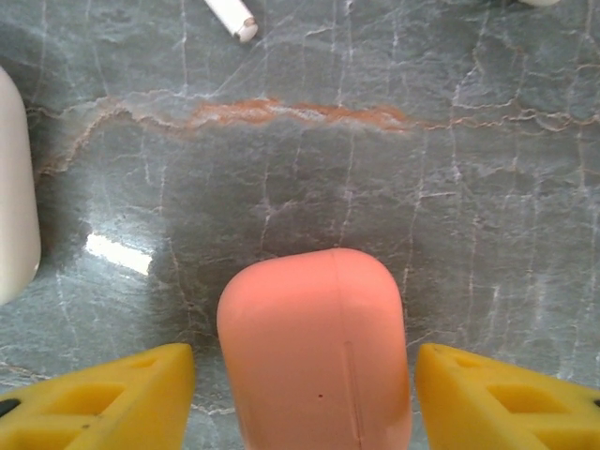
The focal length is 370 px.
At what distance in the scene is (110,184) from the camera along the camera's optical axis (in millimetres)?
93

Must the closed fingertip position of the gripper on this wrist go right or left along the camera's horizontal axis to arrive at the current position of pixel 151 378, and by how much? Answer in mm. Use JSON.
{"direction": "left", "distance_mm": 31}

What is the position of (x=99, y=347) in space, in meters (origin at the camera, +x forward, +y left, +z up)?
(0.102, 0.057, -0.035)

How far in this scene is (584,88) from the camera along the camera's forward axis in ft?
0.301

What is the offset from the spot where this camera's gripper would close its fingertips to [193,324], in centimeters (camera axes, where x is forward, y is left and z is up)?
(0.8, 3.1, 0.7)

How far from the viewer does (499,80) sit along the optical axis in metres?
0.091

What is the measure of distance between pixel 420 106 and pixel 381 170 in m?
0.018

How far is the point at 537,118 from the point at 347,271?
64 mm

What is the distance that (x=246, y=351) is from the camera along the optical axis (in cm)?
8.1

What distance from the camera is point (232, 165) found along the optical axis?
0.093m

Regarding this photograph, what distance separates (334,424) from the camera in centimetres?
8.5

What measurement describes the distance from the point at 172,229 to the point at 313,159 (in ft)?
0.134

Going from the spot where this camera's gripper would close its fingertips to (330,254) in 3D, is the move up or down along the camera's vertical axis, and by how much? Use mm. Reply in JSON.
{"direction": "up", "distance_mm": 27}

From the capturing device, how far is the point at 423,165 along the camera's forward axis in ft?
0.310

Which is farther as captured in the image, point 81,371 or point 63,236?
point 63,236

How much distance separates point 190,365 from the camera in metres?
0.091

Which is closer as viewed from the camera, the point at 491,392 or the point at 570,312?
the point at 491,392

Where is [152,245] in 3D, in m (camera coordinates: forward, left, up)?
(0.096, 0.040, -0.006)

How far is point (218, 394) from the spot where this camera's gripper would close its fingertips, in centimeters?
3.2

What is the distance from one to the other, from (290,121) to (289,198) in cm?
1.9

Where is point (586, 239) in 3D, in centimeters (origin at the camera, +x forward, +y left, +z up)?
(10.0, -7.8, -0.5)

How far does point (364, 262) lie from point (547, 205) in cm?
5.5

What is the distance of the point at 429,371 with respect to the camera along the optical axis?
0.085 metres

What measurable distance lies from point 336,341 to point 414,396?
1.78 inches
